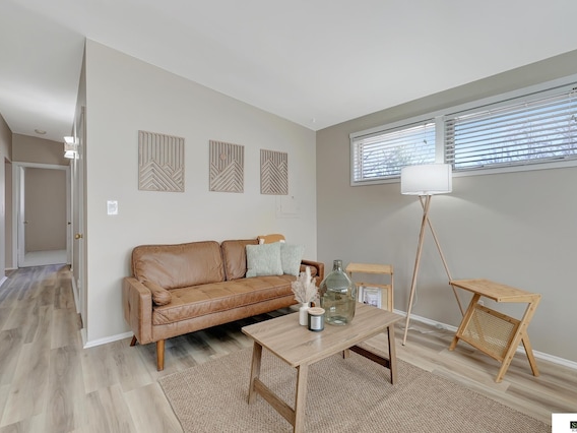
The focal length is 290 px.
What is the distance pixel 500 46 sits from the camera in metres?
2.22

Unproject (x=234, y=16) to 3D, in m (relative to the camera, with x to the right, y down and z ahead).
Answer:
(-0.42, -1.56, 2.29)

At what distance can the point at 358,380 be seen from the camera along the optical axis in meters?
2.09

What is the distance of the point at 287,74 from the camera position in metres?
3.03

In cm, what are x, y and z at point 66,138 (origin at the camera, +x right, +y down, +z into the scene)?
(-331, -116, 452)

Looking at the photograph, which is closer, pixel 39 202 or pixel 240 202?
pixel 240 202

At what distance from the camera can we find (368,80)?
2.94m

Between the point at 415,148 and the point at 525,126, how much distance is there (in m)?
1.01

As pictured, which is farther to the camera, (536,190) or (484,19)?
(536,190)

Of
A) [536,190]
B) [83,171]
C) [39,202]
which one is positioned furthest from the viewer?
[39,202]

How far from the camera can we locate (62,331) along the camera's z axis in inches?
121

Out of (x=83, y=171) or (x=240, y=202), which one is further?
(x=240, y=202)

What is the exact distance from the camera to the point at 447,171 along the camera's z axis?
8.42 ft

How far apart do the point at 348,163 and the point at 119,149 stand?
2725mm

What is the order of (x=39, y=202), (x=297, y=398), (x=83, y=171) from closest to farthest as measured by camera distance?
1. (x=297, y=398)
2. (x=83, y=171)
3. (x=39, y=202)

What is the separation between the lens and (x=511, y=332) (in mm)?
2146

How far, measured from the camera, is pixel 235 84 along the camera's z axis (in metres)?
3.37

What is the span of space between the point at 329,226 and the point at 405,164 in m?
1.44

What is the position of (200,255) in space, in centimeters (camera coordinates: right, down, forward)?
(-94, 42, 318)

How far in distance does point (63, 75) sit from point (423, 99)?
4088 mm

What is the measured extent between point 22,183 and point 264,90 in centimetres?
672

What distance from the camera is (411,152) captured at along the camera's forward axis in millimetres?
3290

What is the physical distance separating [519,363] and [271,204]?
10.1ft
